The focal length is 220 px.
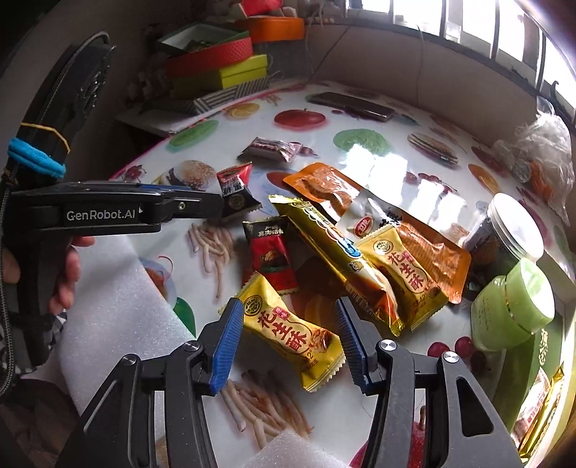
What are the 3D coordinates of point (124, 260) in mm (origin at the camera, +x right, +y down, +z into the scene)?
(-155, 14, 170)

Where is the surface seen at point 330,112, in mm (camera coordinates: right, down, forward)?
(77, -232, 335)

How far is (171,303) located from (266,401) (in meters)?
0.10

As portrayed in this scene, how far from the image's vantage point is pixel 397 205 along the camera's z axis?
196mm

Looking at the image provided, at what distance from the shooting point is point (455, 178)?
22.5cm

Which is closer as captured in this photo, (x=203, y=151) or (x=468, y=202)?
(x=468, y=202)

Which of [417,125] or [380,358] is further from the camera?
[417,125]

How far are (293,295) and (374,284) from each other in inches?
2.16

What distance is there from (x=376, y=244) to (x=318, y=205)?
6.4 cm

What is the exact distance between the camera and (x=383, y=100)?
404mm

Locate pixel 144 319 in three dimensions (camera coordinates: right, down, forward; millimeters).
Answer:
(-108, 56, 136)

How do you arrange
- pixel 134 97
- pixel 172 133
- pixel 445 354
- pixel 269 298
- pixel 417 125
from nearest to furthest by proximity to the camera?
pixel 445 354
pixel 269 298
pixel 417 125
pixel 172 133
pixel 134 97

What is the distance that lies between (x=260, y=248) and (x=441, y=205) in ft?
0.64

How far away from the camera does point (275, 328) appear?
108 millimetres

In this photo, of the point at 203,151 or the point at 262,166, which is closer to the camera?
the point at 262,166

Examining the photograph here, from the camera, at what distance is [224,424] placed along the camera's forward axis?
0.325ft

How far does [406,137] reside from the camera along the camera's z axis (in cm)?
28.6

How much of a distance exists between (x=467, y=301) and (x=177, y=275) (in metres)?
0.24

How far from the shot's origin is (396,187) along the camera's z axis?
0.21 m

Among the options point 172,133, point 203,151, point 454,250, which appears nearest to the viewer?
point 454,250

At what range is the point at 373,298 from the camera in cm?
12.2

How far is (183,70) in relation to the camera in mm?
322

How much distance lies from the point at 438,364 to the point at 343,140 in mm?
281
